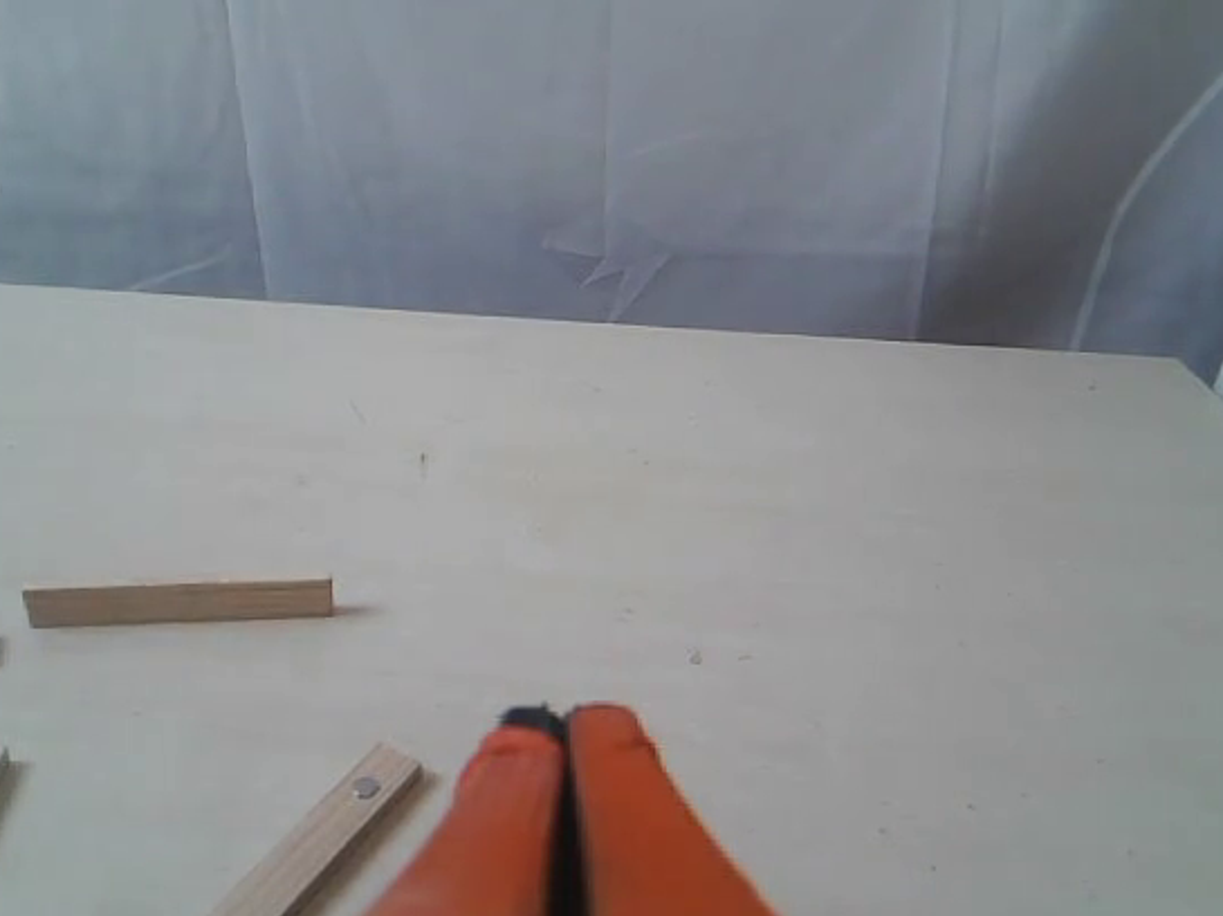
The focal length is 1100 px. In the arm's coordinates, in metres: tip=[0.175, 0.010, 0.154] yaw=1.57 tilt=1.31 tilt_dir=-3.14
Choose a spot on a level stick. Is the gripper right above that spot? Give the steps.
Level stick: pixel (180, 598)
Where the gripper would land: below the picture
Offset right in the picture ≈ -0.142 m
Offset up in the picture ≈ 0.239 m
Picture right, in the arm's axes = (cos(yaw), sin(yaw)) = (cos(1.57), sin(1.57)) = (0.001, 1.000)
Picture up, in the arm's axes = (-sin(yaw), cos(yaw)) = (-1.000, 0.001)
Move = offset right · picture right + offset up · picture up = -0.142 · (0.001, 1.000) + 0.239 · (-1.000, 0.001) = (-0.239, -0.142) m
Goal = tip + move = (0.175, 0.010) + (-0.239, -0.142) = (-0.064, -0.132) m
Distance to move = √((-0.239)² + (-0.142)²) = 0.278 m
Lined up (within 0.02 m)? 0.278 ≥ 0.02, so no
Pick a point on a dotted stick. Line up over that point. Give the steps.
Dotted stick: pixel (268, 896)
Where the gripper would land: below the picture
Offset right in the picture ≈ -0.082 m
Offset up in the picture ≈ 0.112 m
Picture right, in the arm's axes = (cos(yaw), sin(yaw)) = (cos(1.57), sin(1.57)) = (0.001, 1.000)
Picture up, in the arm's axes = (-sin(yaw), cos(yaw)) = (-1.000, 0.001)
Move = offset right · picture right + offset up · picture up = -0.082 · (0.001, 1.000) + 0.112 · (-1.000, 0.001) = (-0.112, -0.082) m
Goal = tip + move = (0.175, 0.010) + (-0.112, -0.082) = (0.063, -0.072) m
Distance to move = √((-0.112)² + (-0.082)²) = 0.139 m
Lined up before moving (within 0.02 m)? 0.139 ≥ 0.02, so no
